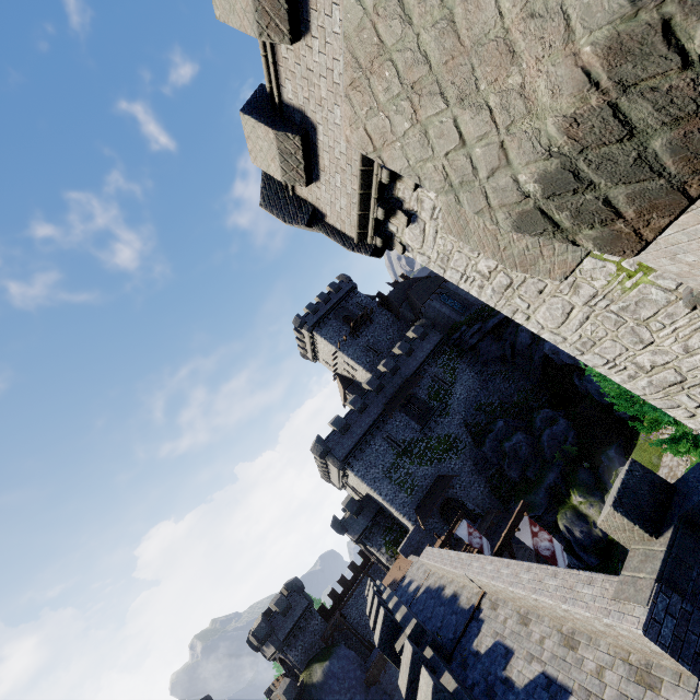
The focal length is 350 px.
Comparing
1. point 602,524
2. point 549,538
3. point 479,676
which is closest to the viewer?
point 602,524

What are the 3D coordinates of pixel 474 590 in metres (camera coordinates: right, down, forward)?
(5.64, 10.90, 15.89)

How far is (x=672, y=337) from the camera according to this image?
6238mm

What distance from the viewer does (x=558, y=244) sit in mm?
4223

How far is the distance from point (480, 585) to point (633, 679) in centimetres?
823

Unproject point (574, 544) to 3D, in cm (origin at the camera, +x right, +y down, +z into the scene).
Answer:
(1729, 1493, 2692)

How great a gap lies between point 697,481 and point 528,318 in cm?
469

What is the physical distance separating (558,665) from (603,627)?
2486 mm

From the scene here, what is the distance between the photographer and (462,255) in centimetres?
808

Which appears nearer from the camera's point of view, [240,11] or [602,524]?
[240,11]

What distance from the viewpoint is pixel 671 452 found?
54.1 feet

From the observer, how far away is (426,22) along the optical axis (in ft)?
4.84

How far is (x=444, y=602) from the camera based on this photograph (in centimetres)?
1798

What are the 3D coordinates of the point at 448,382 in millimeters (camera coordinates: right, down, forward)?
(11560, 3768, 40875)

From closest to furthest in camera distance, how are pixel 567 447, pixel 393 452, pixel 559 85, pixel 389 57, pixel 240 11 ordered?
1. pixel 559 85
2. pixel 389 57
3. pixel 240 11
4. pixel 567 447
5. pixel 393 452

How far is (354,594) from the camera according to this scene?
43625 millimetres

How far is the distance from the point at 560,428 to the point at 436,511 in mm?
14254

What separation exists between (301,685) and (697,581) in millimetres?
43988

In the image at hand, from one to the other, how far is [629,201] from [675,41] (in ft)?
1.98

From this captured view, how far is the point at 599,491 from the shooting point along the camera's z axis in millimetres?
27781

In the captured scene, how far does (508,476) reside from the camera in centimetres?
3497

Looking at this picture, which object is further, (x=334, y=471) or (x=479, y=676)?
(x=334, y=471)

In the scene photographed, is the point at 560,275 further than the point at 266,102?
No
